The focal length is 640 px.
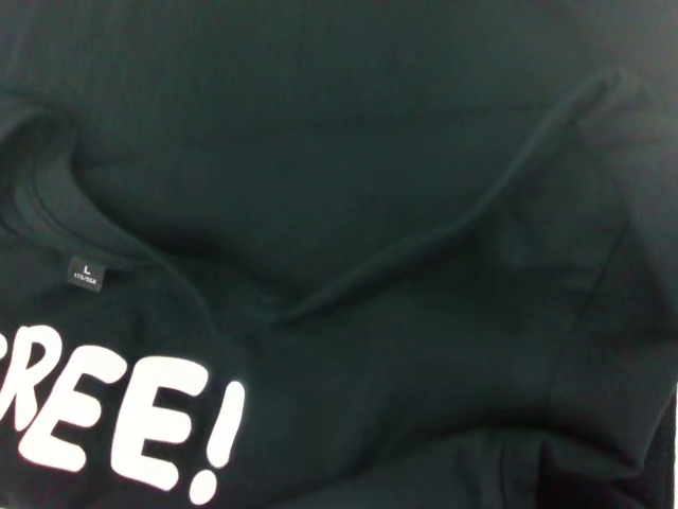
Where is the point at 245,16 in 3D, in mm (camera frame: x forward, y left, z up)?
(302, 47, 112)

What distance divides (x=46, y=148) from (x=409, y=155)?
18.9cm

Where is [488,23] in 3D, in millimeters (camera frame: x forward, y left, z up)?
(309, -68, 111)

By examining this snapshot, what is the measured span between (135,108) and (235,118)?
0.191ft

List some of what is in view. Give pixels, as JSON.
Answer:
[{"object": "small tag", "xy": [84, 271]}]

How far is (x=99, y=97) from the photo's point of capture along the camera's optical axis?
32.8 cm

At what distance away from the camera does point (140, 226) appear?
1.019 feet

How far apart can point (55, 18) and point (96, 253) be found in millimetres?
138

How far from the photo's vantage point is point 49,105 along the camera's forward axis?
341mm

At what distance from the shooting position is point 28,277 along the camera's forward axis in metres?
0.327

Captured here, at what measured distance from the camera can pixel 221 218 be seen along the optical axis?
0.301m

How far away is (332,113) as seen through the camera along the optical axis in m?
0.295

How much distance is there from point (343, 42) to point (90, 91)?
13.4 cm

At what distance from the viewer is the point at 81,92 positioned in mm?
334

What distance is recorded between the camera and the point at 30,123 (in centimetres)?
34.4
